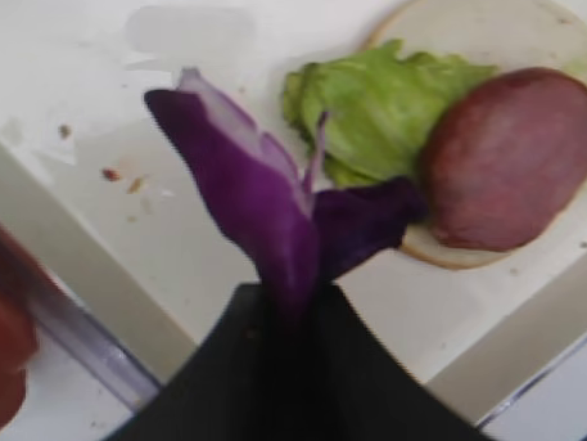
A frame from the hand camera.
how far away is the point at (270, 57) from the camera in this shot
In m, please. 0.199 m
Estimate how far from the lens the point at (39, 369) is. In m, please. 0.219 m
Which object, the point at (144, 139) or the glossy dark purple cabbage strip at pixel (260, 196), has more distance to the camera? the point at (144, 139)
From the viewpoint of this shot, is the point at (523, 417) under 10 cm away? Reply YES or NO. NO
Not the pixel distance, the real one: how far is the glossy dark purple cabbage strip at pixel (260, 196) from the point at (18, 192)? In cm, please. 11.3 cm
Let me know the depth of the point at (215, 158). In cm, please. 11.0 cm
